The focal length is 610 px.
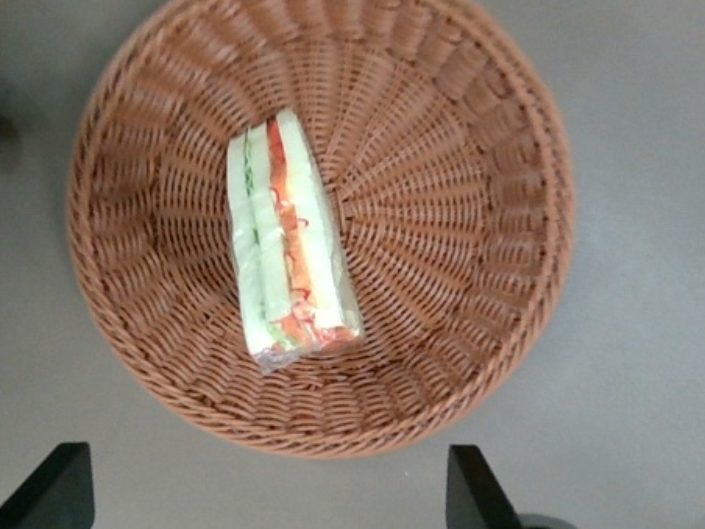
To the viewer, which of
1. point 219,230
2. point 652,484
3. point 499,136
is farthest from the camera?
point 652,484

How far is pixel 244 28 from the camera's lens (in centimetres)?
35.3

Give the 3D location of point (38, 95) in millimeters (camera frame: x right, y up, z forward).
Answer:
(-204, 110, 380)

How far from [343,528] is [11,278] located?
0.295m

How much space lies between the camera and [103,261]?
0.357 metres

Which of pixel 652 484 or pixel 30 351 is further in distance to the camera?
pixel 652 484

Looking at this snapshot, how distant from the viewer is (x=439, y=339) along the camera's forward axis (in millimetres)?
400

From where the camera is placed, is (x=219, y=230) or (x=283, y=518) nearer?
(x=219, y=230)

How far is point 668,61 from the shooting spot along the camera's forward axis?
39.1 cm

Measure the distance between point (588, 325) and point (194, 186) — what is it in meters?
0.281

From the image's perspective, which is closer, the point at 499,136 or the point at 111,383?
the point at 499,136

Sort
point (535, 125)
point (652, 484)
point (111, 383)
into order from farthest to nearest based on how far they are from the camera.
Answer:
point (652, 484), point (111, 383), point (535, 125)

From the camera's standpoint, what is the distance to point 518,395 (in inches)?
16.87

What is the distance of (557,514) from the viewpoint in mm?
446

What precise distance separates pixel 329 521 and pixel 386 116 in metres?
0.290

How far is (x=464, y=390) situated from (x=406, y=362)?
5.1 centimetres

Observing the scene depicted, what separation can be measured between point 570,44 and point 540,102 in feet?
0.246

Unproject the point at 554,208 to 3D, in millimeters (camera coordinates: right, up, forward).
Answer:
(114, 32, 348)

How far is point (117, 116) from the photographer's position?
1.122ft

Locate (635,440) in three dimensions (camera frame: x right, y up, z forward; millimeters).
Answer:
(199, -124, 438)

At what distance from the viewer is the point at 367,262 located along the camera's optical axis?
0.392 meters

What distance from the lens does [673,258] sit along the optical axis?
414mm

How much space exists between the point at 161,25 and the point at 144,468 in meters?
0.301
